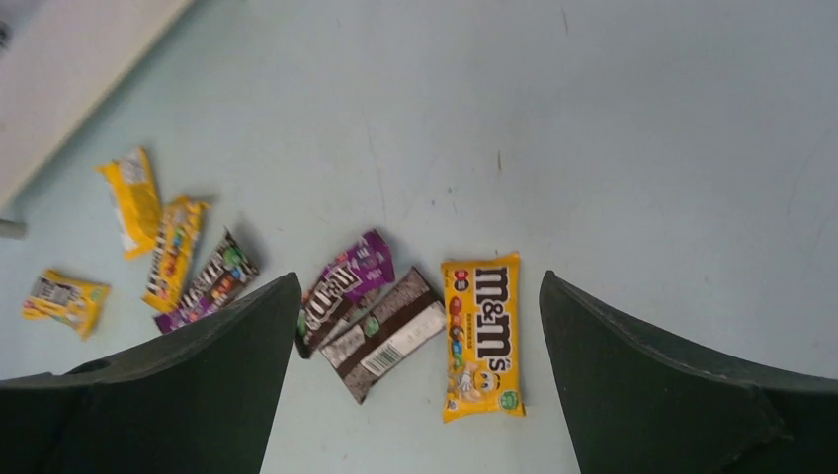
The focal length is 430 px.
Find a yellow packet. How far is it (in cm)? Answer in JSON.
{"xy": [481, 281], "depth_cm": 34.2}
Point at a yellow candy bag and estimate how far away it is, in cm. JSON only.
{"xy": [179, 232], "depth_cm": 45.2}
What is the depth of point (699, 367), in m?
0.073
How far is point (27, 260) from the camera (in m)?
0.581
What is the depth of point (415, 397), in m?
0.362
